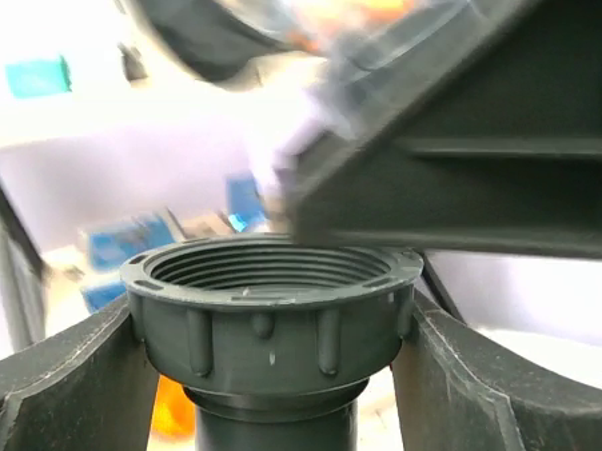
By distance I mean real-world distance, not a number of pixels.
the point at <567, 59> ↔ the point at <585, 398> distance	7.6 cm.
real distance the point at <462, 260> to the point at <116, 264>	53.1 cm.
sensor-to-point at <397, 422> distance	63.4 cm.
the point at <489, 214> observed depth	12.4 cm.
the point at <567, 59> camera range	11.2 cm.
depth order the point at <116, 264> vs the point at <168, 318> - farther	The point at <116, 264>.
